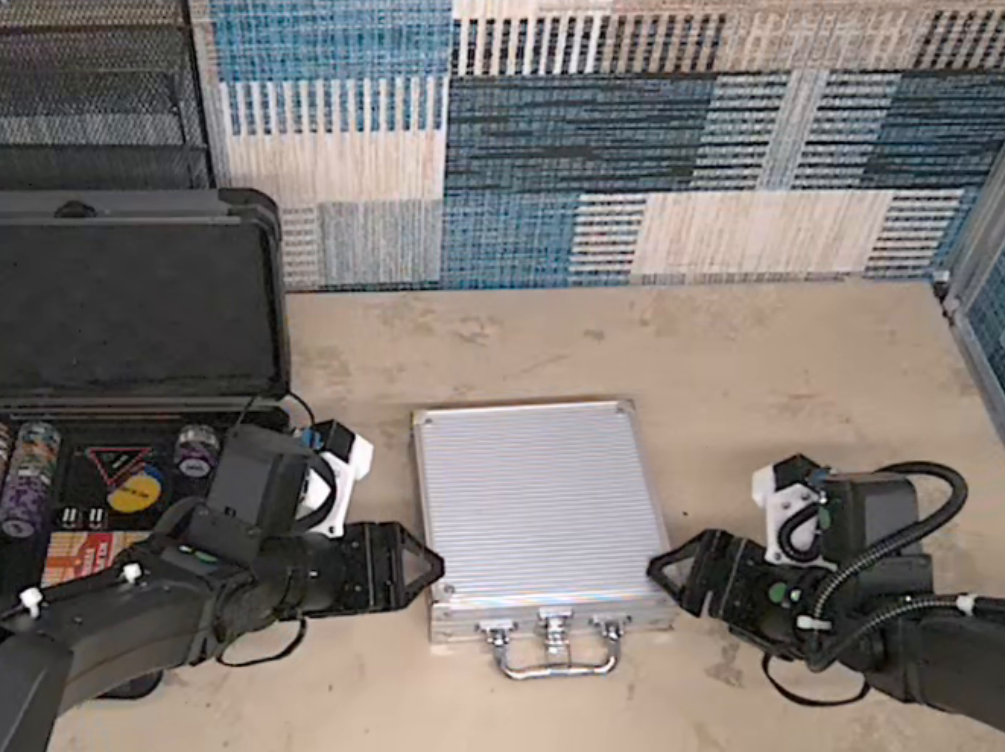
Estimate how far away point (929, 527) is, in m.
0.758
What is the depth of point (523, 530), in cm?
99.2
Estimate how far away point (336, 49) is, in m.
1.044
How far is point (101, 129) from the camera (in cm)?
111.3
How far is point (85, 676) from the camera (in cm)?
57.9
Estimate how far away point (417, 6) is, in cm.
101.5
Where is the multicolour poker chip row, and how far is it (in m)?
(5, 467), 1.053 m
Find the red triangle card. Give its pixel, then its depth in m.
(114, 462), 1.075 m
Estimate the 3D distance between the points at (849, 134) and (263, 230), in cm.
60.5
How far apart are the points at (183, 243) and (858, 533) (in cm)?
55.3
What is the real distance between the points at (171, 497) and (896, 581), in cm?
60.5
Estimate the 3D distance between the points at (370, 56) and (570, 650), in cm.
55.8
